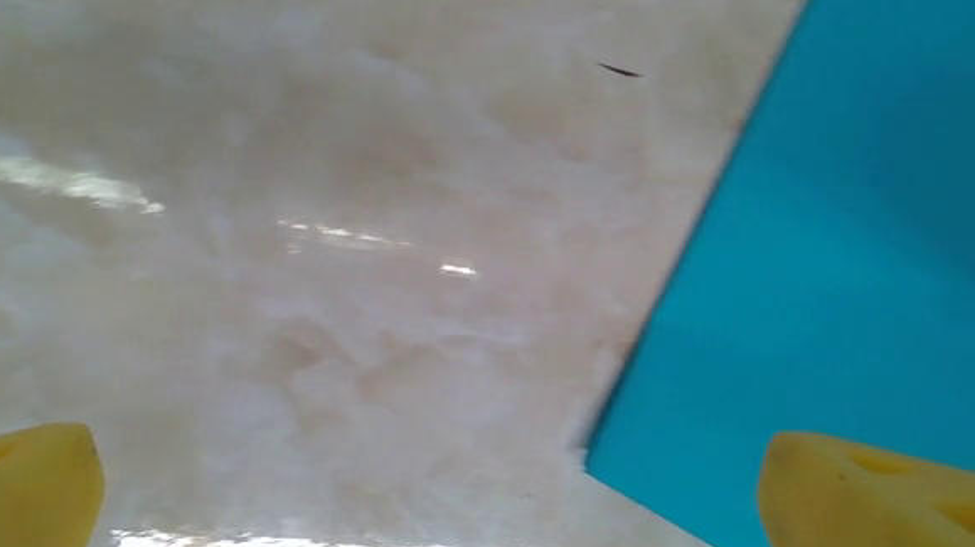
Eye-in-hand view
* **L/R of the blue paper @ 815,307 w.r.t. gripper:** right
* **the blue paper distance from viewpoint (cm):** 21.3
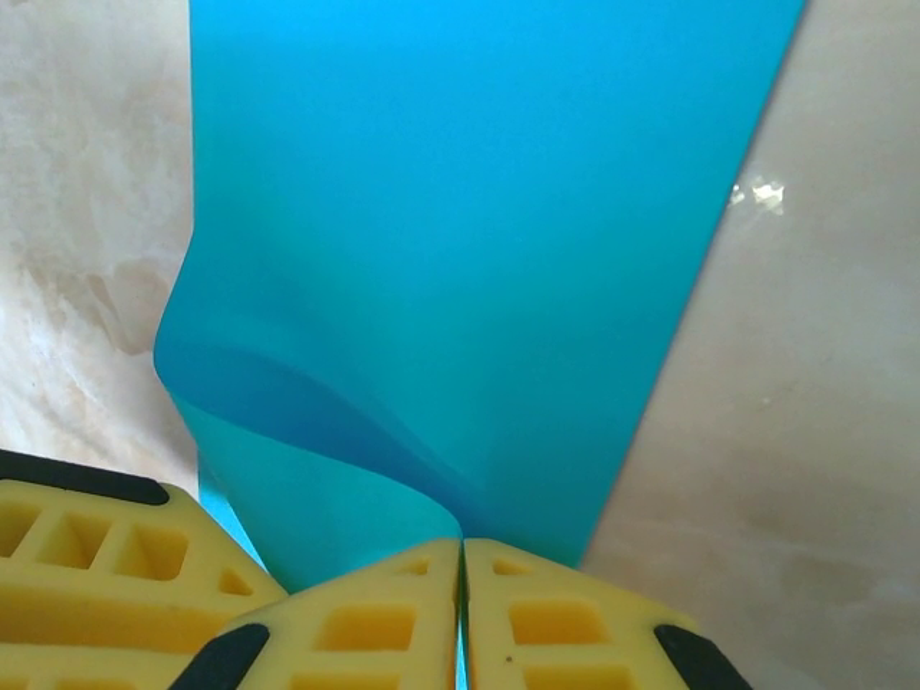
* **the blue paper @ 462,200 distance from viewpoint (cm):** 8.1
